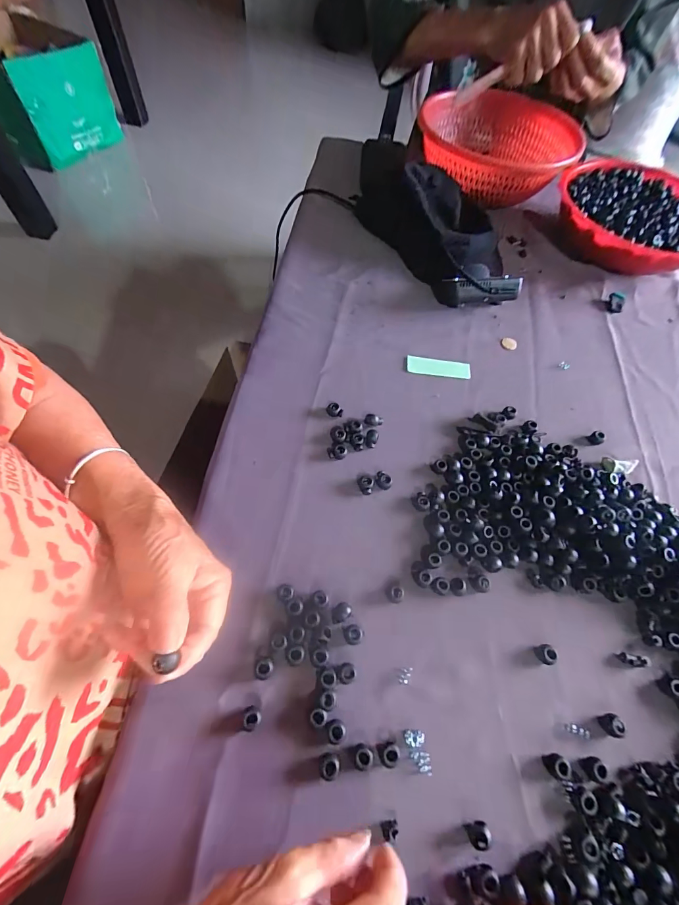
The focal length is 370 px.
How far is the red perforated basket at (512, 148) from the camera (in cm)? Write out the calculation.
Opposite edges: (422, 146), (586, 146)
Physical span ≈ 28.1 cm
Span in the image = 586 − 422 = 164 px
Depth = focal length × physical span / span in the image = 370 × 28.1 / 164 = 63.4 cm
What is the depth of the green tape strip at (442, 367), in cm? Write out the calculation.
Opposite edges: (405, 363), (470, 373)
Physical span ≈ 8.3 cm
Span in the image = √((470 − 405)² + (373 − 363)²) = 66 px
Depth = focal length × physical span / span in the image = 370 × 8.3 / 66 = 46.5 cm
